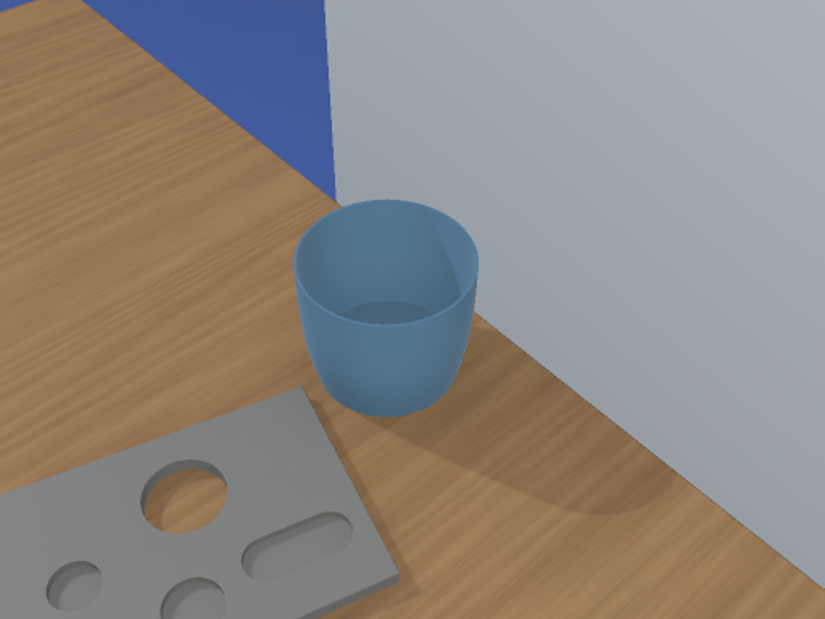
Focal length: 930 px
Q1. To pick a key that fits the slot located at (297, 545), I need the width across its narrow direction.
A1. 2 centimeters

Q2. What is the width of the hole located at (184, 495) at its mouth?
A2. 4 centimeters

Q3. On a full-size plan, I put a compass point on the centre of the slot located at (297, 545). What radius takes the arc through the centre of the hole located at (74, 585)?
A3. 10 centimeters

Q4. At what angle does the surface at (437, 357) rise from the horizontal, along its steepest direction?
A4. 87°

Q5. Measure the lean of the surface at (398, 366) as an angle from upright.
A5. 2°

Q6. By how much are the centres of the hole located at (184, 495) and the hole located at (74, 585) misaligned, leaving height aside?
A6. 7 centimeters

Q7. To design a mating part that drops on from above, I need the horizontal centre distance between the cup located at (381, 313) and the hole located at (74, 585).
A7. 20 centimeters

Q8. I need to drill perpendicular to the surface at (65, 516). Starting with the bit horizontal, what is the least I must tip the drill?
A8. 90°

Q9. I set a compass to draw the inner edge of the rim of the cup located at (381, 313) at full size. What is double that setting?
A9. 9 centimeters

